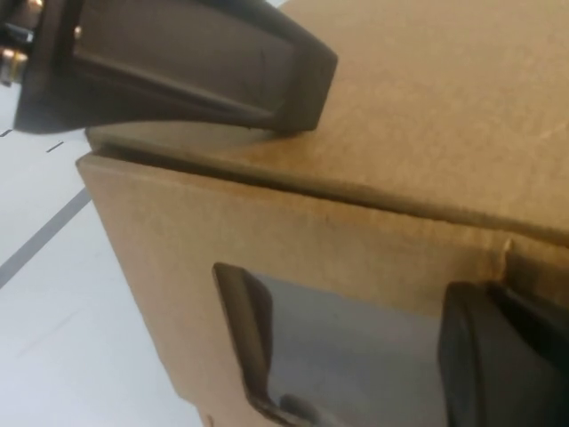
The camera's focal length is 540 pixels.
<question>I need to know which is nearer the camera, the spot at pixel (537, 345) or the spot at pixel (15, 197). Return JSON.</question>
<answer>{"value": "spot at pixel (537, 345)"}</answer>
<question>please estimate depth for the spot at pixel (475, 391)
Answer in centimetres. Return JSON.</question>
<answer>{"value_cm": 8.2}</answer>
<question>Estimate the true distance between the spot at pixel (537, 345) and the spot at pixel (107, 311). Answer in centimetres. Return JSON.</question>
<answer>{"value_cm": 51.3}</answer>
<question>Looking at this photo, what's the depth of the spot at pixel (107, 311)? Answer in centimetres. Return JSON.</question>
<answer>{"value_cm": 54.9}</answer>
